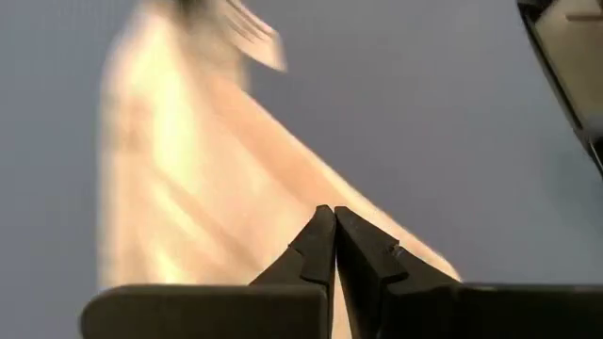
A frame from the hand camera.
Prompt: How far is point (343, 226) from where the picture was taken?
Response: 0.088 meters.

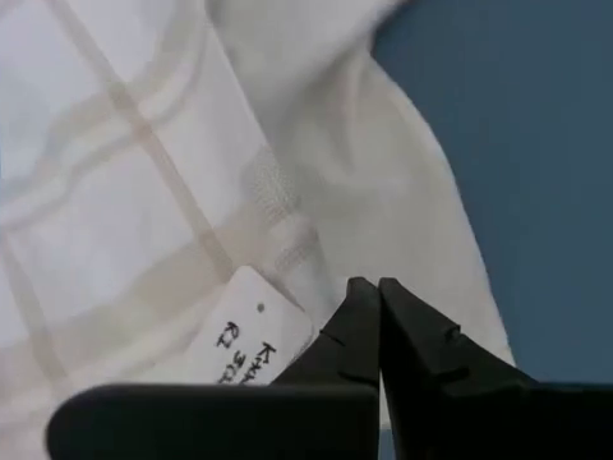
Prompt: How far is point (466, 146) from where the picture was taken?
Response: 0.220 meters.

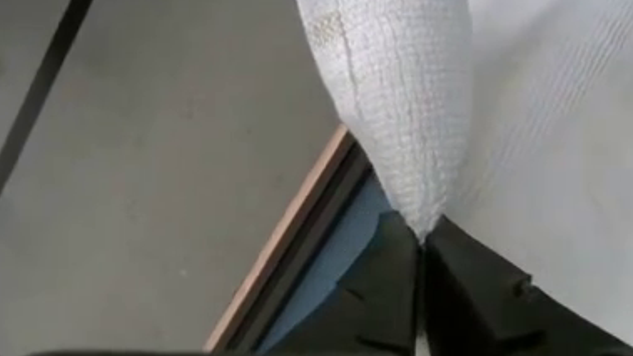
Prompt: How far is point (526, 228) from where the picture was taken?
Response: 0.264 meters.

